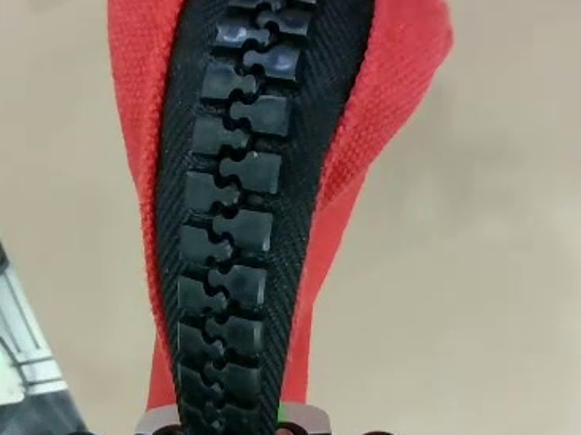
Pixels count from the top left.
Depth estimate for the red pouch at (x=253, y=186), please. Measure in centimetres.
It's about 7.2 centimetres away.
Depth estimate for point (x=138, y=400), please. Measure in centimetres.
It's about 48.8 centimetres away.
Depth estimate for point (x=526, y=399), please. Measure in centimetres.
It's about 45.0 centimetres away.
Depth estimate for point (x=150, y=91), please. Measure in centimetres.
It's about 7.8 centimetres away.
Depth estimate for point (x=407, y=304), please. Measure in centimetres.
It's about 43.6 centimetres away.
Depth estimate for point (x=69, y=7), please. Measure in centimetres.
It's about 39.4 centimetres away.
